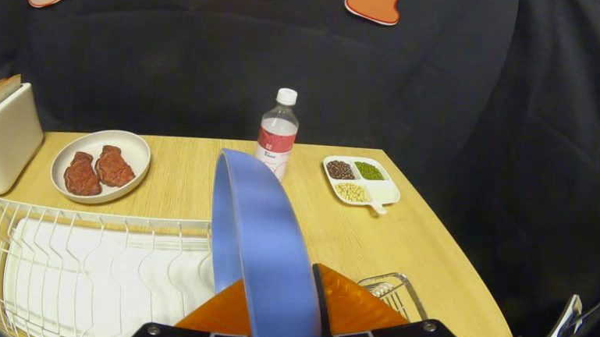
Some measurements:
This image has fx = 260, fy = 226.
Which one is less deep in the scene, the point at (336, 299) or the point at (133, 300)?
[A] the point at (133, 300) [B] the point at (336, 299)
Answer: B
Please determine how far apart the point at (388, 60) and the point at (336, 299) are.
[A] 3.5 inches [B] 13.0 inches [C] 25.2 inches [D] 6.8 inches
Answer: C
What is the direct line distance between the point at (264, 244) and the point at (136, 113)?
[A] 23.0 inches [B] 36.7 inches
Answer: A
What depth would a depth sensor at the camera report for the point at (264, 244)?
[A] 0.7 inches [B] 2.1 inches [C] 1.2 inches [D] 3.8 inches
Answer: D
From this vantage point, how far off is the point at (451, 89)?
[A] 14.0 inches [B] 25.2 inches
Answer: B
